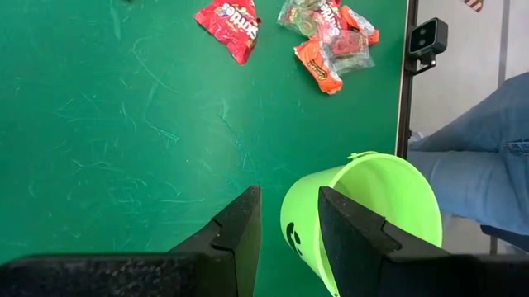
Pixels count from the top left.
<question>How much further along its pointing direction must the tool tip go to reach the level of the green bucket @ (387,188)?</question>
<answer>7.0in</answer>
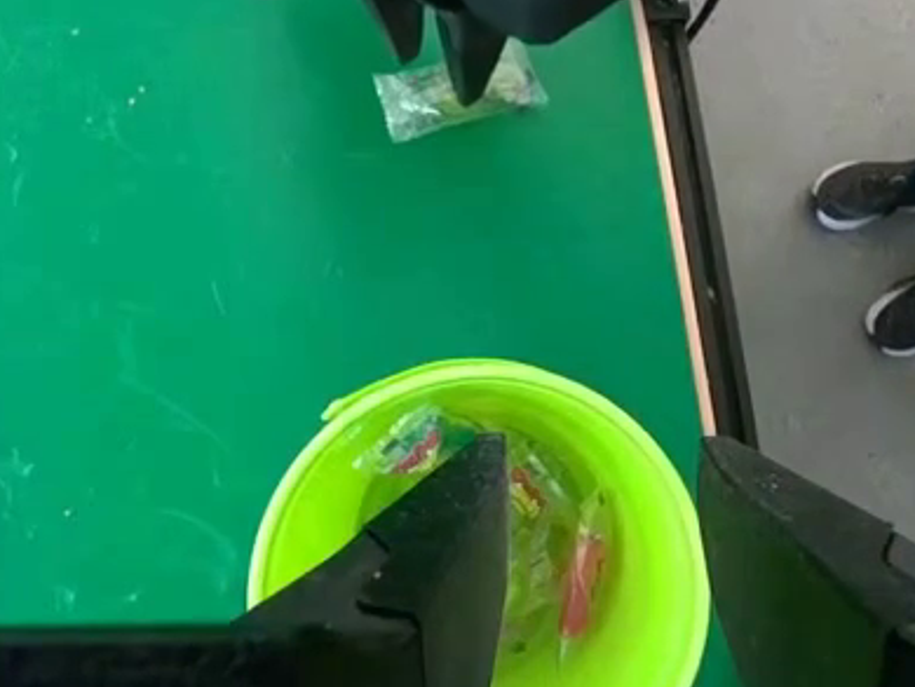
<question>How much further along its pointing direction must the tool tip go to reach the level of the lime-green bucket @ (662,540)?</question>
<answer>5.1in</answer>
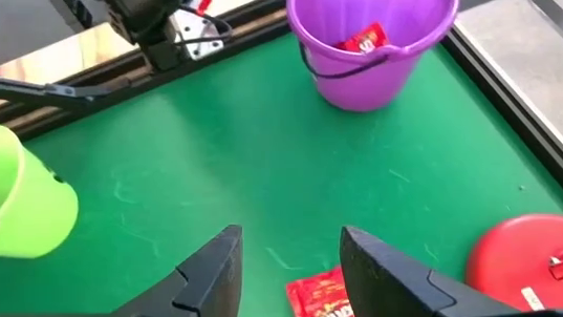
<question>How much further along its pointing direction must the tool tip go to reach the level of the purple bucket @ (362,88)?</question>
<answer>11.5in</answer>
